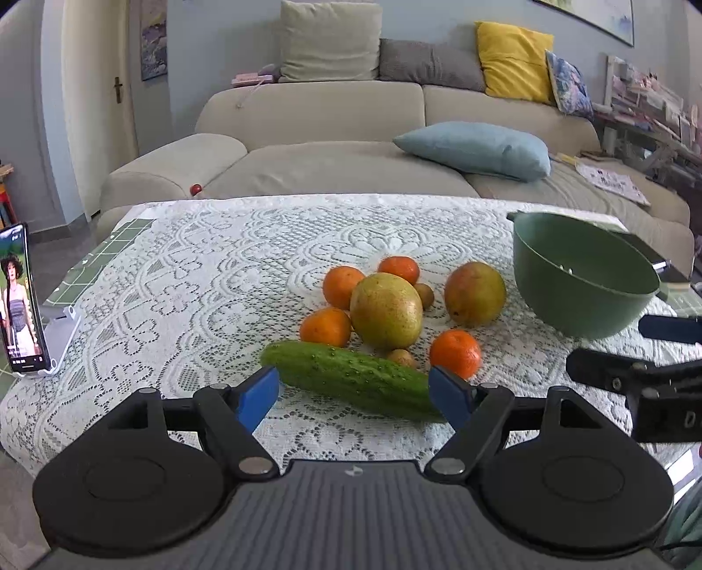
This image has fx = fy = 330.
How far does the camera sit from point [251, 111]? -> approx. 1.199 metres
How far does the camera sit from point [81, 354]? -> approx. 0.268 metres
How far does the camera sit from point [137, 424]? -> approx. 0.072 metres
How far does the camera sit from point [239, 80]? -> approx. 1.214 metres
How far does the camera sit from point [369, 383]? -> approx. 0.220 metres
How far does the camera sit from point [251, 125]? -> approx. 1.219 metres
